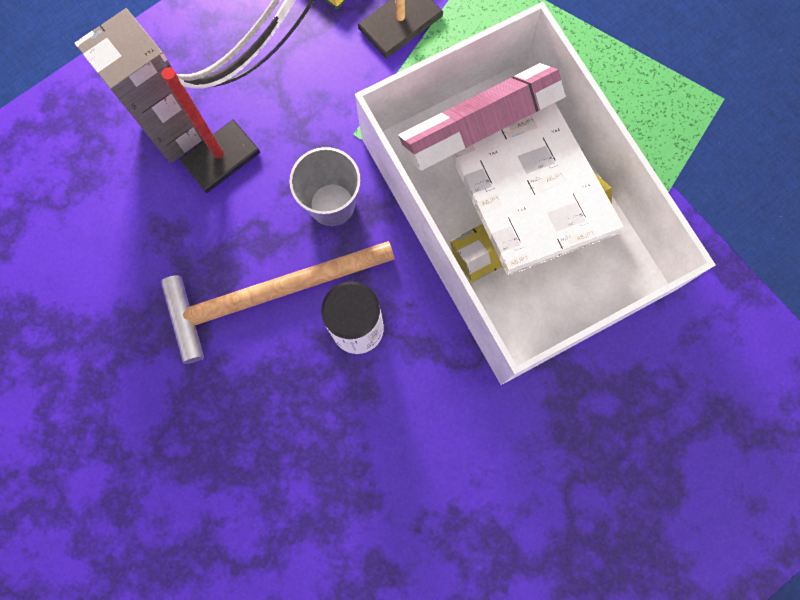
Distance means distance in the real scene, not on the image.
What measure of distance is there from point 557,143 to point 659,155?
6.98 inches

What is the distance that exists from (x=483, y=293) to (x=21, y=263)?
0.607 metres

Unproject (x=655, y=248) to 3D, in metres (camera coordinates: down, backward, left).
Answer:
(-0.065, -0.903, -0.323)

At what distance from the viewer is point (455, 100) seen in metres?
0.977

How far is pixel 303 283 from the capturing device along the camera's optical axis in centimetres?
90.5

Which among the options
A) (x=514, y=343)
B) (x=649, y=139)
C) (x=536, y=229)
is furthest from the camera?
(x=649, y=139)

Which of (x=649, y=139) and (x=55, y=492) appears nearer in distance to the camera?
(x=55, y=492)

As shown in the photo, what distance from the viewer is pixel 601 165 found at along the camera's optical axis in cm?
93.1

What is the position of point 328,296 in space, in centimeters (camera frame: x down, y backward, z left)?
(-0.4, -79.9, 8.0)

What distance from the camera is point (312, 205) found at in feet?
3.108

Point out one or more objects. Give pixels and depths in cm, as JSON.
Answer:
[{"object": "can", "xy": [353, 317], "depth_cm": 79.4}, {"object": "cup", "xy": [326, 185], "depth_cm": 95.3}]

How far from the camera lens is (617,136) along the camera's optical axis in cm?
85.4

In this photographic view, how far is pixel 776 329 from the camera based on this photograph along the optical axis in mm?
908

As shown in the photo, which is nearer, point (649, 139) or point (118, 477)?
point (118, 477)

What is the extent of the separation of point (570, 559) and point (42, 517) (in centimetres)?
64.0

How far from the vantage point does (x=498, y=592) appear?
33.23 inches

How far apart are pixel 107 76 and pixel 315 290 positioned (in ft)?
1.132

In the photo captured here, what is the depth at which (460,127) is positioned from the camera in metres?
0.838
